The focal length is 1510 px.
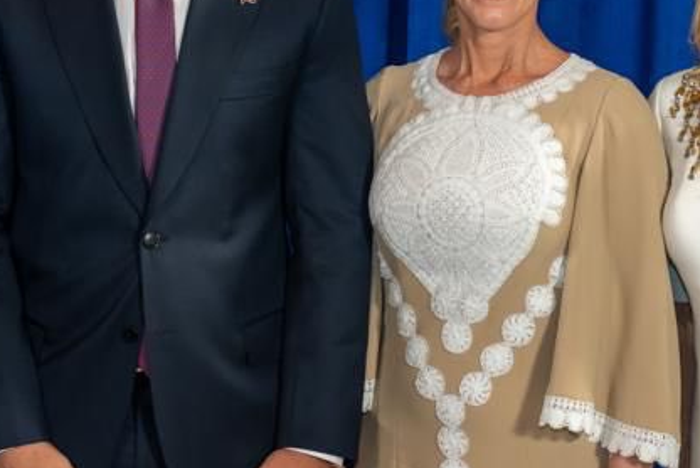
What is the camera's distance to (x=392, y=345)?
7.15 feet

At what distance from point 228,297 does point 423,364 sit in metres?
0.29

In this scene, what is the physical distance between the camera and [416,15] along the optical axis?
2.66m

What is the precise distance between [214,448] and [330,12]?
2.03 ft

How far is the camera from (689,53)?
2.65 m

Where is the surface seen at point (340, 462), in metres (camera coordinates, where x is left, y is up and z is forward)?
(0.01, -0.31, 2.10)

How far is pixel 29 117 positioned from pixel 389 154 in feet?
1.70

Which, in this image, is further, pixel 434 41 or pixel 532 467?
pixel 434 41

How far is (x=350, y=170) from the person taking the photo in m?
2.08

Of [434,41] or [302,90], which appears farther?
[434,41]

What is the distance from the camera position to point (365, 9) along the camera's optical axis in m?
2.70

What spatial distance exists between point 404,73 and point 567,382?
1.84 feet

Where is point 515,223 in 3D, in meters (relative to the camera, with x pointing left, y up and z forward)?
(-0.22, 0.02, 2.05)

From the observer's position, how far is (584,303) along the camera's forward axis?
204cm

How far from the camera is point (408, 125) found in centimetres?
219

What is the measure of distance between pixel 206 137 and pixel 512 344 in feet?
1.65

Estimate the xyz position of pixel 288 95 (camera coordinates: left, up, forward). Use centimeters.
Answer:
(8, 19, 207)

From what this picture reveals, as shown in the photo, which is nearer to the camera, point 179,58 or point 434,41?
point 179,58

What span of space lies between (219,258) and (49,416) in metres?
0.32

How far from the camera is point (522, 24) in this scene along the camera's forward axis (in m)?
2.16

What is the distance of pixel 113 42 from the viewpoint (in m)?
2.01
